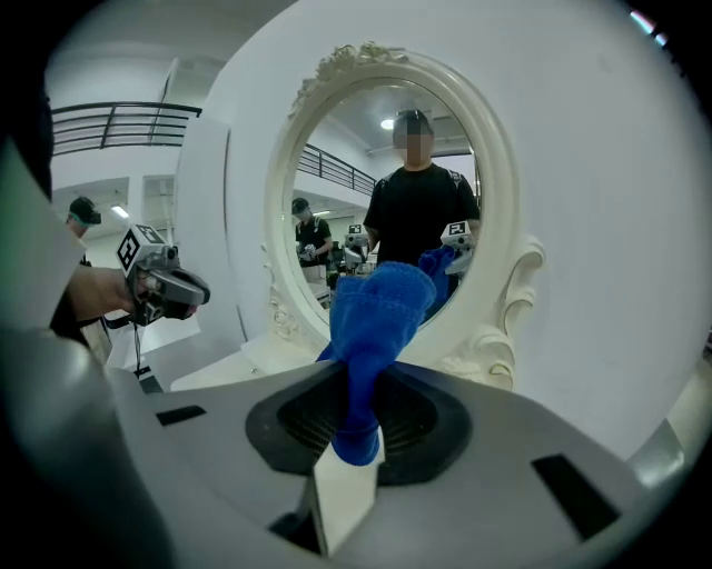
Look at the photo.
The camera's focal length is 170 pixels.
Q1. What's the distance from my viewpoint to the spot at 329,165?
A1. About 3321 mm.

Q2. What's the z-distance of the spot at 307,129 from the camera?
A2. About 328 mm.

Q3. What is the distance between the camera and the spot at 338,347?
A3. About 101 mm.

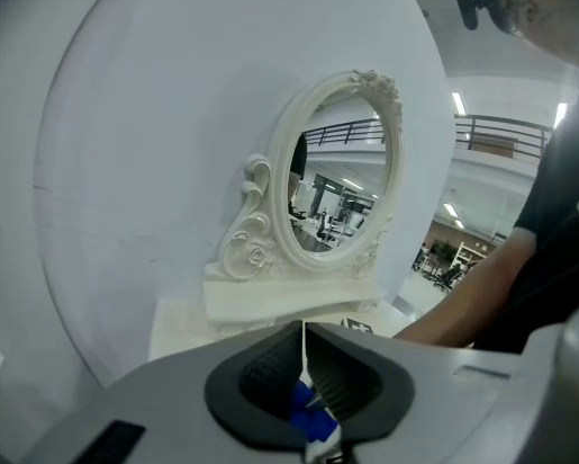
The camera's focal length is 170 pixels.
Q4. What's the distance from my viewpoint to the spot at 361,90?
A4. About 412 mm.

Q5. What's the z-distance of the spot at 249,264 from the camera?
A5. About 445 mm.

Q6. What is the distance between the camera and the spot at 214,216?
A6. About 407 mm.

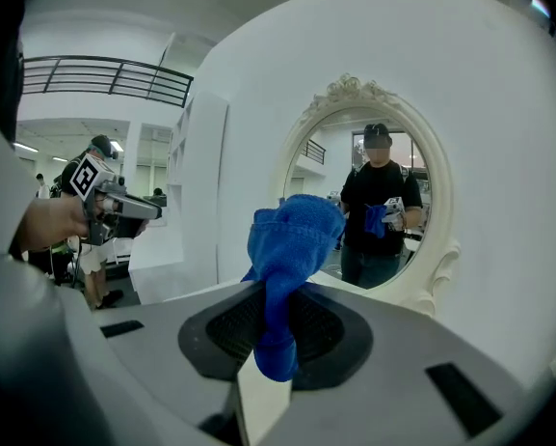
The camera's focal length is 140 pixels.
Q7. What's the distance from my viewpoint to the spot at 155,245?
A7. About 1010 mm.

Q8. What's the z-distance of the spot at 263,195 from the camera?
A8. About 662 mm.

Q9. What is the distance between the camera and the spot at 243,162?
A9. About 763 mm.

